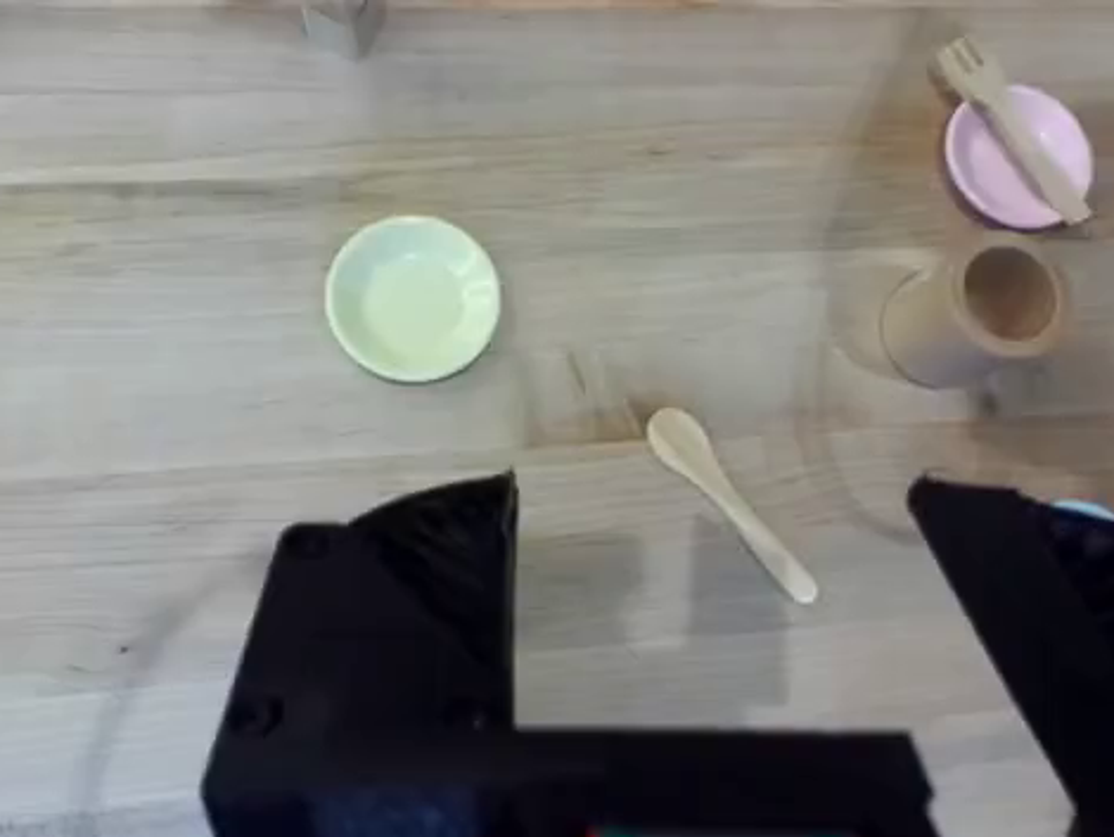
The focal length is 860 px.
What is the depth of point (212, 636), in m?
0.370
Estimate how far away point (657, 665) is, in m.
0.388
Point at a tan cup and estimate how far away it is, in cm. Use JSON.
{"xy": [968, 318], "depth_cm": 37.2}
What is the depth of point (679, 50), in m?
0.448
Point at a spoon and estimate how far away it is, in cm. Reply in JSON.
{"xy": [674, 430], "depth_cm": 40.4}
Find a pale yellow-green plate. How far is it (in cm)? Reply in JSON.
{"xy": [415, 288], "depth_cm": 40.5}
